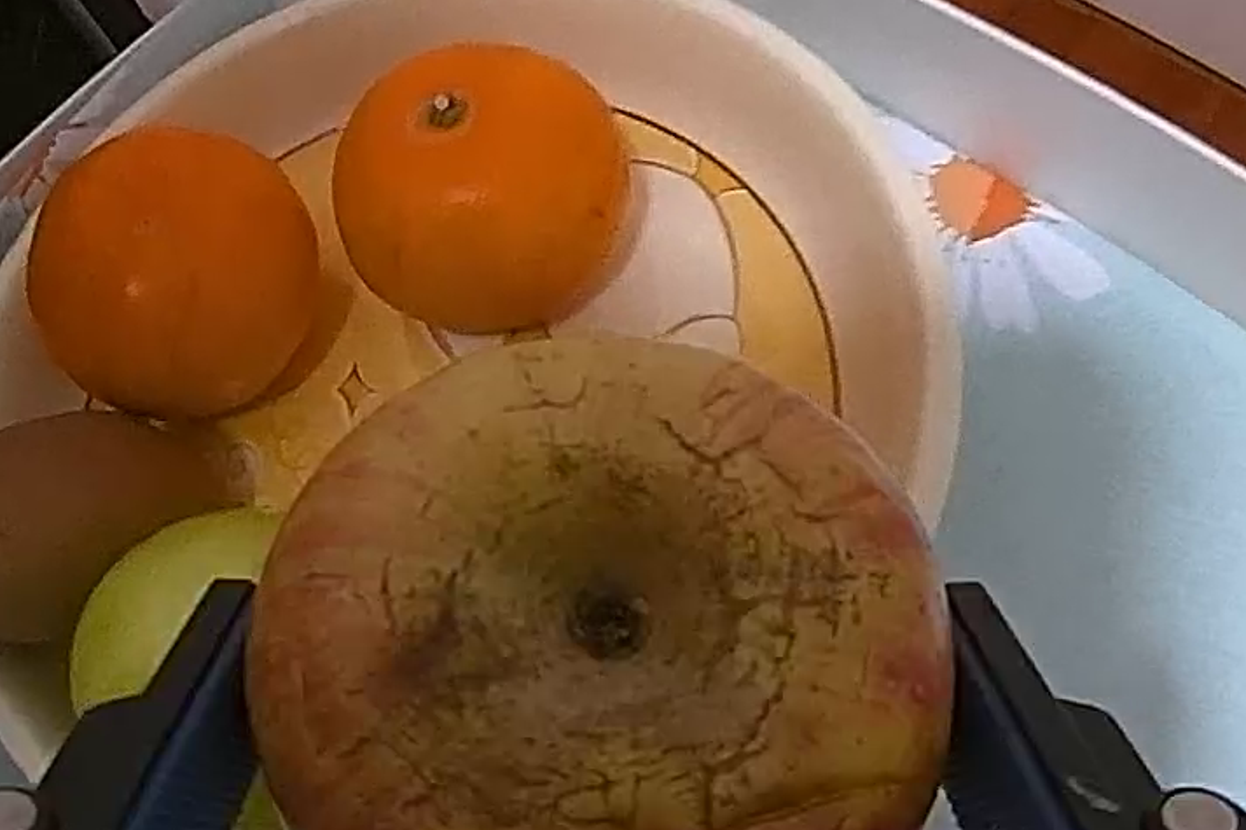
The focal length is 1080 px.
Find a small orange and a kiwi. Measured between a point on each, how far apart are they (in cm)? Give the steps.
Small orange: at (476, 163), depth: about 18.7 cm
Kiwi: at (20, 525), depth: about 15.4 cm
Gap in the image plane: about 9.4 cm
Depth gap = 18.7 - 15.4 = 3.3 cm
Total distance = sqrt(gap in the image plane^2 + depth gap^2) = sqrt(9.4^2 + 3.3^2) = 10.0 cm
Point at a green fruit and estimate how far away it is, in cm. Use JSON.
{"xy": [154, 587], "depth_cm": 14.4}
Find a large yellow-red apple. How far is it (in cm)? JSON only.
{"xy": [602, 682], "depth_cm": 8.2}
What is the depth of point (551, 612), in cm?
8.7
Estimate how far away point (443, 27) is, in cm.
24.0
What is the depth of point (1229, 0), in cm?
102.1
